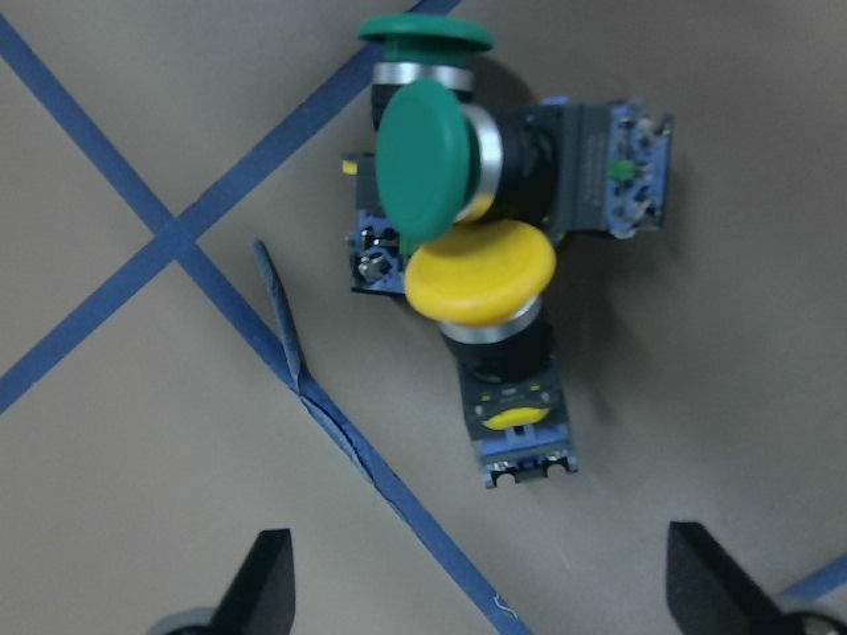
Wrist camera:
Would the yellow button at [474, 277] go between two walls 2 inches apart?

yep

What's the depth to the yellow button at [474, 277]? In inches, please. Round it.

6 inches

